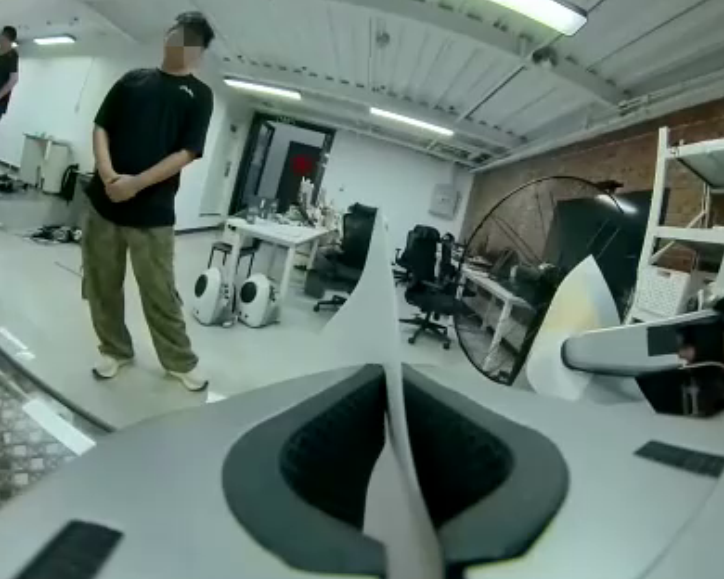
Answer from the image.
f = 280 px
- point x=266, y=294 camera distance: 2.2 meters
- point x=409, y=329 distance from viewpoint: 3.0 meters
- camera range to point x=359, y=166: 4.3 meters
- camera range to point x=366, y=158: 4.3 meters
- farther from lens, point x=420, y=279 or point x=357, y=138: Point x=357, y=138
